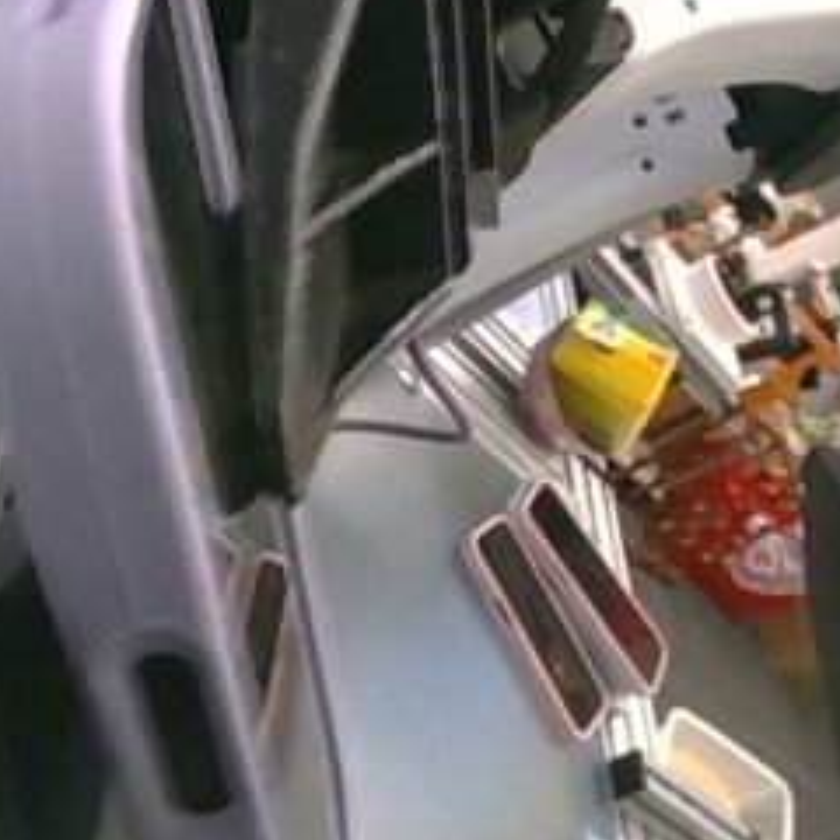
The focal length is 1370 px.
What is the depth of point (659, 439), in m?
4.071
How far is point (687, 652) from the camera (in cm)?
369.0
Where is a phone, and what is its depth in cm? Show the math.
Location: (498, 558)
Edges: (483, 527), (593, 731)
Span in pixels = sqrt((593 - 483)^2 + (731 - 527)^2) = 232 px
True span: about 15.5 cm
Distance from the camera = focal length * true span / span in pixels = 1370 * 15.5 / 232 = 91.5 cm
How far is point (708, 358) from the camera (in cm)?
161.3
